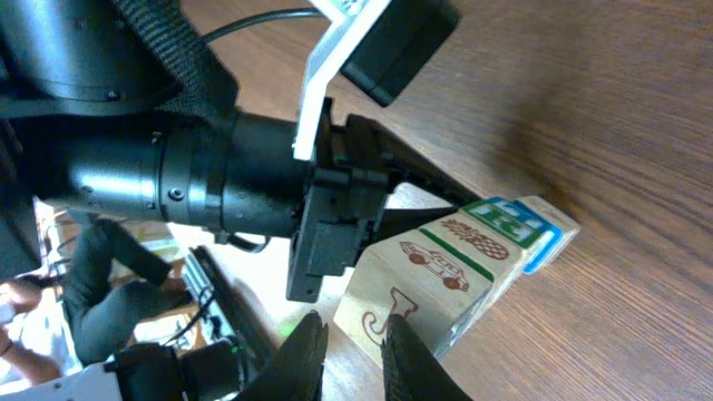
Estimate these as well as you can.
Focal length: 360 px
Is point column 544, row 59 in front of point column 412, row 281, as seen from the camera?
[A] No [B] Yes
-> [A] No
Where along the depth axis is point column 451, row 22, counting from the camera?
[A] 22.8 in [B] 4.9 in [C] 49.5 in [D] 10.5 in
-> [B] 4.9 in
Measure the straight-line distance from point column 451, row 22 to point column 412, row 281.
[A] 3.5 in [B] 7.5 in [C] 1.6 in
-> [A] 3.5 in
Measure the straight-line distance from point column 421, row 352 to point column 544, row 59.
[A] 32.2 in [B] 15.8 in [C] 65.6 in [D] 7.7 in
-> [D] 7.7 in
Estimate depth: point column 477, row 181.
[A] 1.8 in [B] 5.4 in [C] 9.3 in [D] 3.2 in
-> [C] 9.3 in
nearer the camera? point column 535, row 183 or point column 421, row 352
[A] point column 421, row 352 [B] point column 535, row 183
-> [A] point column 421, row 352
